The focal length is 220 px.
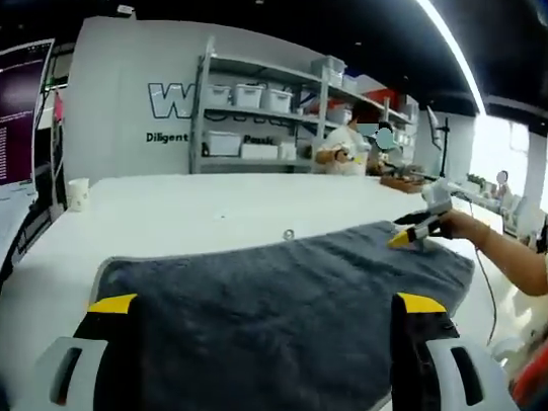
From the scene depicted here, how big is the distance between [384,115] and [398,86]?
63.20 inches

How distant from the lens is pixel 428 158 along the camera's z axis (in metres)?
4.347

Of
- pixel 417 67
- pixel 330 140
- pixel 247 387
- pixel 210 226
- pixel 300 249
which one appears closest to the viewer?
pixel 247 387

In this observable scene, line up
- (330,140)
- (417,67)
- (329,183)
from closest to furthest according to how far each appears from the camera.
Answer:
(329,183)
(330,140)
(417,67)

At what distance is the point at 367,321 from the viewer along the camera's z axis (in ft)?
0.738

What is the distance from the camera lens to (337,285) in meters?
0.299

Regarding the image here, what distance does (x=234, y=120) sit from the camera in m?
2.667

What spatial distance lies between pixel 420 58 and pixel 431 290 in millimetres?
4063

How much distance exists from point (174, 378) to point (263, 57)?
332.6 centimetres

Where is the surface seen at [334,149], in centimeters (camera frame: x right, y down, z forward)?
(45.7, -41.9, 152.9)

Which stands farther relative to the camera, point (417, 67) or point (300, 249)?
point (417, 67)

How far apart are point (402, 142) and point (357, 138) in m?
3.188

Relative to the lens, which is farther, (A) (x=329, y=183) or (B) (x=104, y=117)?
(B) (x=104, y=117)

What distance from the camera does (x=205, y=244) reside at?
39.1 cm

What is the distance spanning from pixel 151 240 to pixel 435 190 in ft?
2.099

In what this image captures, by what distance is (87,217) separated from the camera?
410 millimetres

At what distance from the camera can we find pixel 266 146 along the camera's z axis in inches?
102.46

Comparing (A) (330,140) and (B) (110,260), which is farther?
(A) (330,140)

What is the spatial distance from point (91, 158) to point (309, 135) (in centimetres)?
311.1

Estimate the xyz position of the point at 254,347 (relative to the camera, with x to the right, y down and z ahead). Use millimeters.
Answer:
(-18, 143, 181)

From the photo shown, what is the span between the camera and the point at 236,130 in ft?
8.935

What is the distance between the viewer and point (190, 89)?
225.6 centimetres

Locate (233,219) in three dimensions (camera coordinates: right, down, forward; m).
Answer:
(-0.100, 0.034, 0.526)
